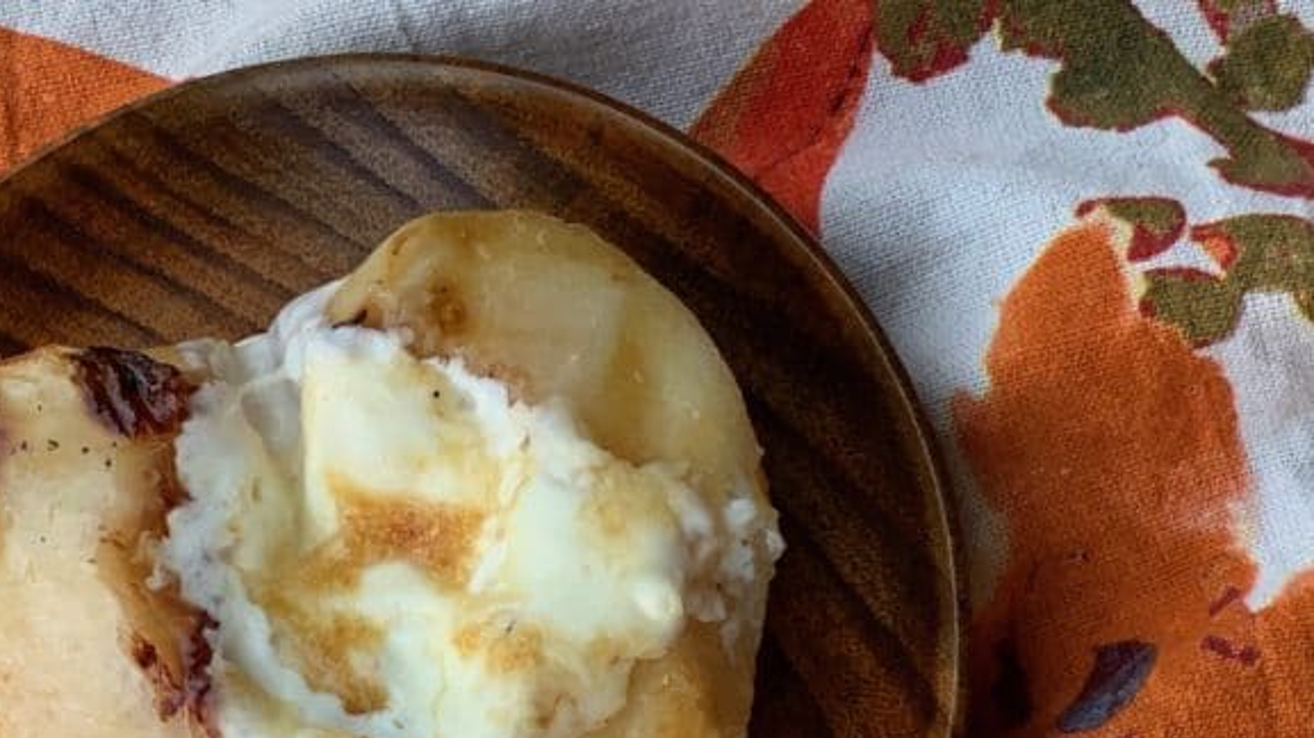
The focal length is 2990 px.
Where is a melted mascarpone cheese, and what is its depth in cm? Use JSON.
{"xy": [422, 568], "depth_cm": 28.7}
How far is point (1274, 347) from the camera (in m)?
0.32
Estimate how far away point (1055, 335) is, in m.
0.32
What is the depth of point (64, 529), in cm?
28.4
